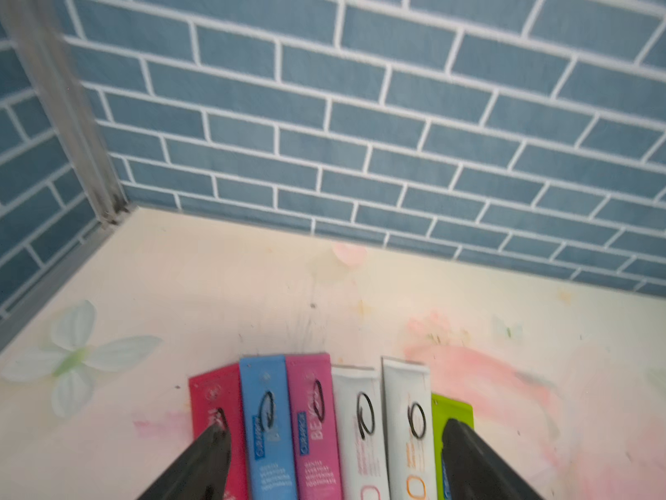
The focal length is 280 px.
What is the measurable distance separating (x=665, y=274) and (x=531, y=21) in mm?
488

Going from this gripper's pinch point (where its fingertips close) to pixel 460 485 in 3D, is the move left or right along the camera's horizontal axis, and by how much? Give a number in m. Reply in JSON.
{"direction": "right", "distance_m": 0.035}

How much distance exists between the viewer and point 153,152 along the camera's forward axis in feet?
1.346

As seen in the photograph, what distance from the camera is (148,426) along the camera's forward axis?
22.5cm

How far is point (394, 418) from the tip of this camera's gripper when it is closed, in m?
0.188

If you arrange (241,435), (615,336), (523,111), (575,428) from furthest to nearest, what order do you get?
1. (615,336)
2. (523,111)
3. (575,428)
4. (241,435)

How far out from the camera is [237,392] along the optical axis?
0.793 ft

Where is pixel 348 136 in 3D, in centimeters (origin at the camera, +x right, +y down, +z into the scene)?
(2.0, -13.9, 37.6)

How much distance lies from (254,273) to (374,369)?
0.590 ft

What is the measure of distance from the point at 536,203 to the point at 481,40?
0.230 meters

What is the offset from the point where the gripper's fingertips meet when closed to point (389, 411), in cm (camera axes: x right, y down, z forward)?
(5.1, 8.6, 16.1)

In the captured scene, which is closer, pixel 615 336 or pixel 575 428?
pixel 575 428

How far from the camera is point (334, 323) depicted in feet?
1.044

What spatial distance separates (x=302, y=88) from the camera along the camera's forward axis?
1.132 ft

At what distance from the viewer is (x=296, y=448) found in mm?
211

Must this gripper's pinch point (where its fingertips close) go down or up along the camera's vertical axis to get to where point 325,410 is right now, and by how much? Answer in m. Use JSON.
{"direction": "down", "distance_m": 0.076}

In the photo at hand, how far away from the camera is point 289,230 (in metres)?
0.424

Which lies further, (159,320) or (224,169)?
(224,169)

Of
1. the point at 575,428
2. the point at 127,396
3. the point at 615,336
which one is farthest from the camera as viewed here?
the point at 615,336

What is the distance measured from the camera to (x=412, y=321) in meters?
0.338

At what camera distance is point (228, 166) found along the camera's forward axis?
0.414m

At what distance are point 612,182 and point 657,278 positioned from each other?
9.60 inches

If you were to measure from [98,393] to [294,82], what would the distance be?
35.4cm

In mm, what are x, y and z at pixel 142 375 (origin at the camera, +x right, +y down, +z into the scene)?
(-172, 106, 251)

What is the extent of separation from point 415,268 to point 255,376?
0.259 meters

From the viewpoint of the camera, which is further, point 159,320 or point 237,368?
point 159,320

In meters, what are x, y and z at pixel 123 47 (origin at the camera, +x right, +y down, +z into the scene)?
(-0.240, -0.218, 0.334)
